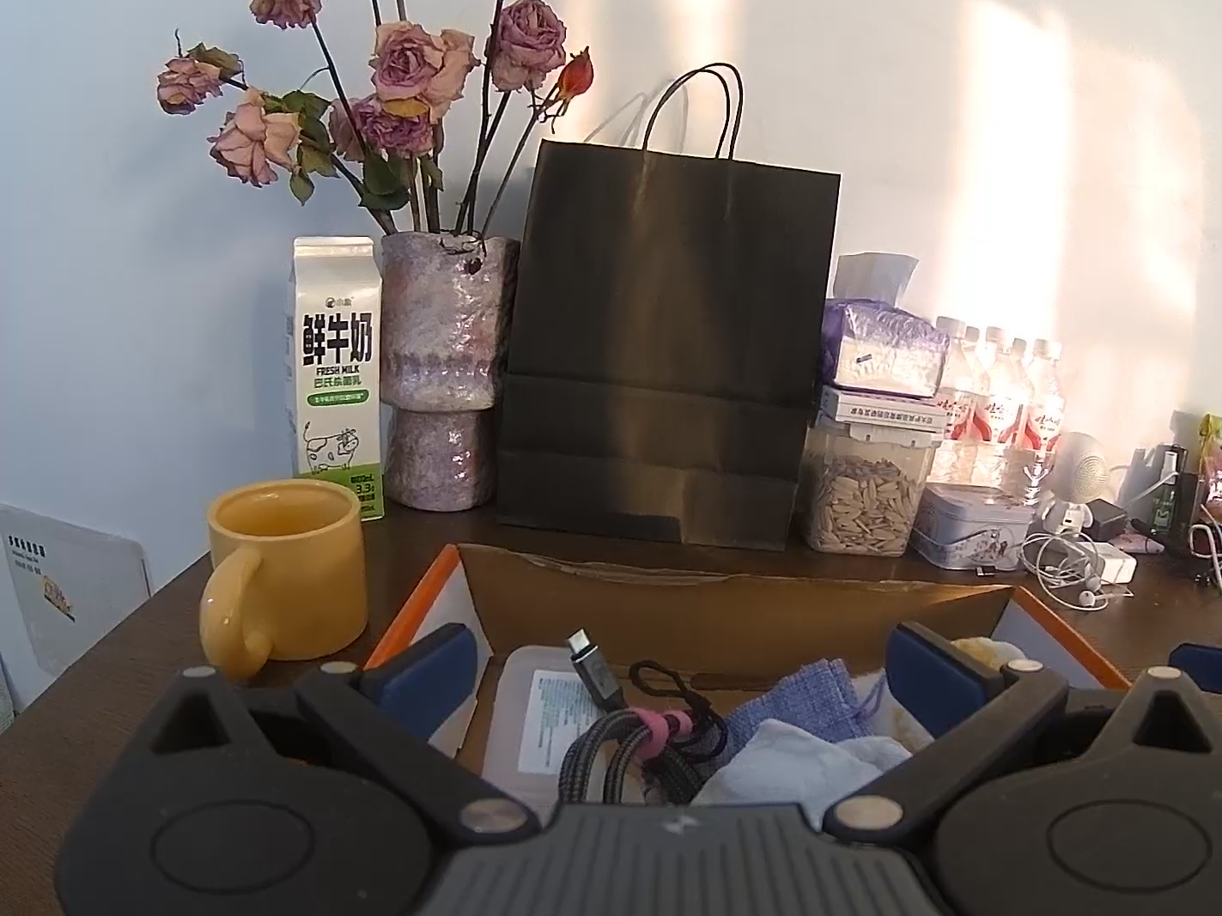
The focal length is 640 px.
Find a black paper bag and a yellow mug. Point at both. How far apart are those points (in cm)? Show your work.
Black paper bag: pixel (670, 294), depth ≈ 51.4 cm
Yellow mug: pixel (288, 585), depth ≈ 28.7 cm
Offset in the image plane ≈ 28.4 cm
Depth offset = 51.4 - 28.7 = 22.7 cm
Distance = sqrt(offset in the image plane^2 + depth offset^2) = sqrt(28.4^2 + 22.7^2) = 36.4 cm
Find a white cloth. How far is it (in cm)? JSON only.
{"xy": [784, 763], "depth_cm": 20.9}
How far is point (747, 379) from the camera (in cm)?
52.8
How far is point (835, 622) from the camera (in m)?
0.34
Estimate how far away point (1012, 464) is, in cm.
64.4
